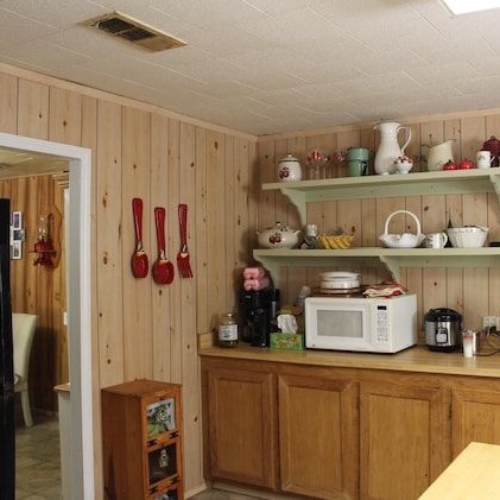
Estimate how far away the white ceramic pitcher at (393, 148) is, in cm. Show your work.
Endpoints: (393, 121), (393, 173)
Real size ≈ 30.4 cm
Apparent size = 173 − 121 = 52 px
Focal length ≈ 650 px
Distance from the camera = focal length × real size / apparent size = 650 × 30.4 / 52 = 380.0 cm
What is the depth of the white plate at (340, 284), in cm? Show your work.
Endpoints: (320, 284), (360, 284)
Real size ≈ 22.7 cm
Apparent size = 360 − 320 = 40 px
Distance from the camera = focal length × real size / apparent size = 650 × 22.7 / 40 = 368.9 cm
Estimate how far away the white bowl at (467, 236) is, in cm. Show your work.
Endpoints: (447, 233), (488, 232)
Real size ≈ 22.3 cm
Apparent size = √((488 − 447)² + (233 − 232)²) = 41 px
Distance from the camera = focal length × real size / apparent size = 650 × 22.3 / 41 = 353.5 cm
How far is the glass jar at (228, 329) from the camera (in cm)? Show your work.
Endpoints: (227, 312), (227, 347)
Real size ≈ 20.5 cm
Apparent size = 347 − 312 = 35 px
Distance from the camera = focal length × real size / apparent size = 650 × 20.5 / 35 = 380.7 cm
